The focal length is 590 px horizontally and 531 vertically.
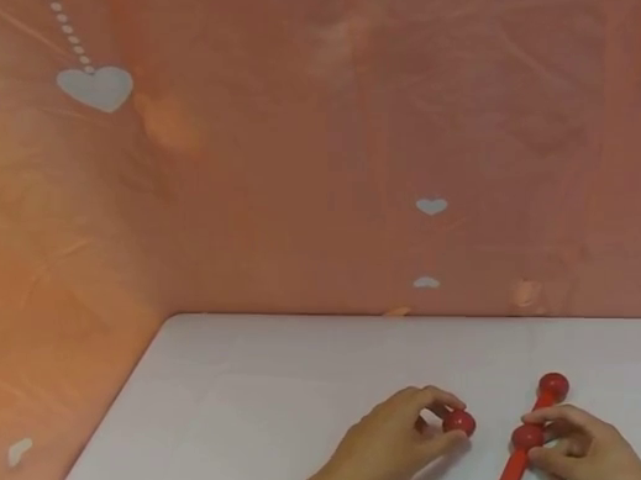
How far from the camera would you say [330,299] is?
0.760m

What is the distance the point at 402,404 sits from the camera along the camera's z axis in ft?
1.739

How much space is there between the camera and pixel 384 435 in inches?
19.61

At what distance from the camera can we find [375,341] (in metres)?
0.758

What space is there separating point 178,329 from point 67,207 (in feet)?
0.825

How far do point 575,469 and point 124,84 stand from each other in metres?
0.558

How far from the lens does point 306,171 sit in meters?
0.599

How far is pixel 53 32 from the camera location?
54.8 cm

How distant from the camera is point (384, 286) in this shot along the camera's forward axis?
0.720 metres

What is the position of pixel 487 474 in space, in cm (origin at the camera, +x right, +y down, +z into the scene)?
(16.8, 27.0, 56.5)

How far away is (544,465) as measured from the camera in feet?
1.708

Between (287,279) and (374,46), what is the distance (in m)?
0.350

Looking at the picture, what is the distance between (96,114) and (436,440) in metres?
0.450

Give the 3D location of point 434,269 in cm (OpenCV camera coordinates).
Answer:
(13.1, 3.7, 67.0)

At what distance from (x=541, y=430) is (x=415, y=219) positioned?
0.282m

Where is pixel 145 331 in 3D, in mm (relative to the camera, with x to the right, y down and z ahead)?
(-215, 131, 796)

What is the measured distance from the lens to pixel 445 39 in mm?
466

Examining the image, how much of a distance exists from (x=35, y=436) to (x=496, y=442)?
1.525ft
